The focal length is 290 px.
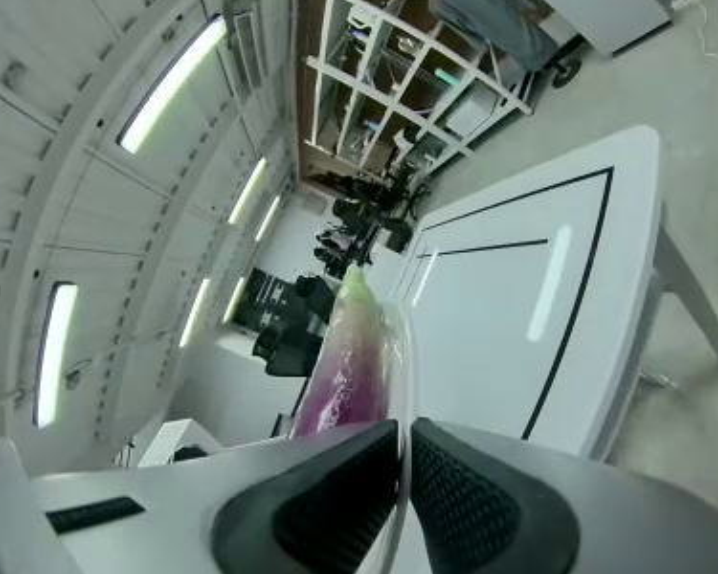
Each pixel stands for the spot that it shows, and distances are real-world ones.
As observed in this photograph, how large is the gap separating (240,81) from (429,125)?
2.260 meters

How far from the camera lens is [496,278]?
1.087 ft

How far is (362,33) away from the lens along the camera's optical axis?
1.956m

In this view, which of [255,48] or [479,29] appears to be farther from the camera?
[255,48]

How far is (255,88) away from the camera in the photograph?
9.863 ft

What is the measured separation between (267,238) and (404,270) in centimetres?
438.4

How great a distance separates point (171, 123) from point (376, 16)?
6.820ft

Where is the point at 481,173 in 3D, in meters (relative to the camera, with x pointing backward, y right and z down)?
(-2.328, 1.076, -1.030)

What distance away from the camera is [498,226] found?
1.206 feet

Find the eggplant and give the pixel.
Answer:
[351, 358]

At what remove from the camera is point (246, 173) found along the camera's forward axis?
4.620 meters

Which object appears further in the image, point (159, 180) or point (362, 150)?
point (362, 150)

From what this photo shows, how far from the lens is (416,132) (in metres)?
2.852

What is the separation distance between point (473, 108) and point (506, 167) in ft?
2.192

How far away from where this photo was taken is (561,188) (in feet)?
0.869

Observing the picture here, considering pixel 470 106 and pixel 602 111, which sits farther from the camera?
pixel 470 106

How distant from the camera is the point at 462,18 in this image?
4.701 feet

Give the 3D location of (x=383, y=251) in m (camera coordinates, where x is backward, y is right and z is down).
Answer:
(-0.758, 0.065, -0.094)
